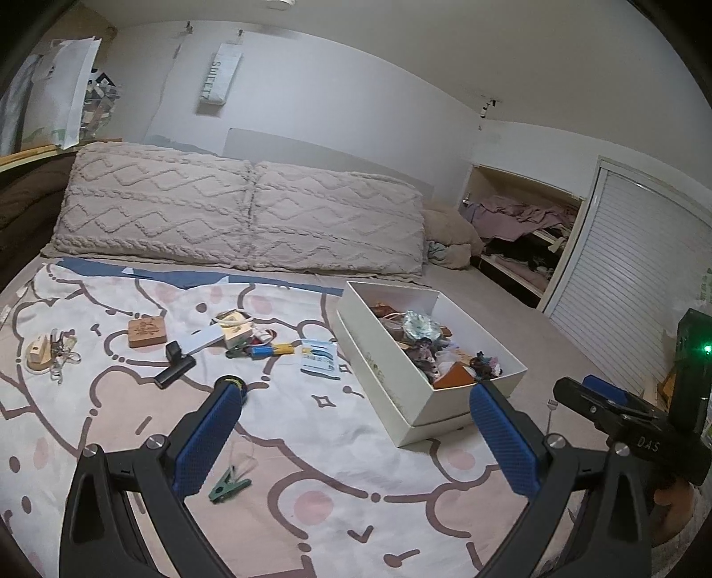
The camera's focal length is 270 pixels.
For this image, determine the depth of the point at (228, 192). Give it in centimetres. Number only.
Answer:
72.5
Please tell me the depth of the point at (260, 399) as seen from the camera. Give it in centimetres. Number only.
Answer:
35.6
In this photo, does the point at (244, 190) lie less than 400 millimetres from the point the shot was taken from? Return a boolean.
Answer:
false
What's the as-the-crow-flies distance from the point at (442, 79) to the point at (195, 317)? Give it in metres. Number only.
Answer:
1.535
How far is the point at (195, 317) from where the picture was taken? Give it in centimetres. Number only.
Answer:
47.1
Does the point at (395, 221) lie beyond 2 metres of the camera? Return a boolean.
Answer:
false
